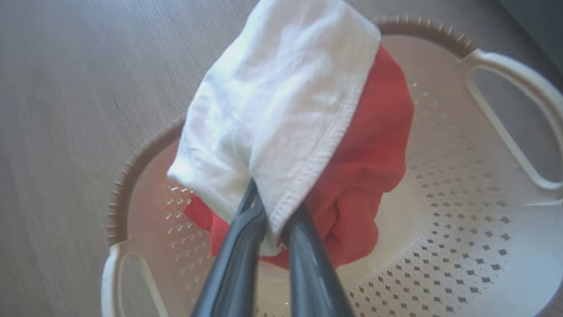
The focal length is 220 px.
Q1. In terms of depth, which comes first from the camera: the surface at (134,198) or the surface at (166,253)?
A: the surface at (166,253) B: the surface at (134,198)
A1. B

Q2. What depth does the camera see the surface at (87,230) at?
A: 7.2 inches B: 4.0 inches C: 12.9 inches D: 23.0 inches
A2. C

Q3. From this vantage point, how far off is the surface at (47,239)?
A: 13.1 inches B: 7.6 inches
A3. A

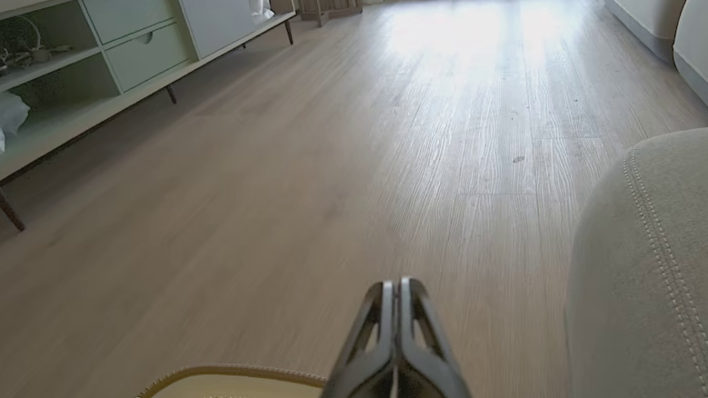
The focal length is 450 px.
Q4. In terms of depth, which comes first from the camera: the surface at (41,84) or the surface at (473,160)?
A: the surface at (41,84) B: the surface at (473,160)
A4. B

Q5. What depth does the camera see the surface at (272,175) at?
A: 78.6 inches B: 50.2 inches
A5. B

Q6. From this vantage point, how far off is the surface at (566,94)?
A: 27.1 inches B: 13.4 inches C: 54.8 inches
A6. C

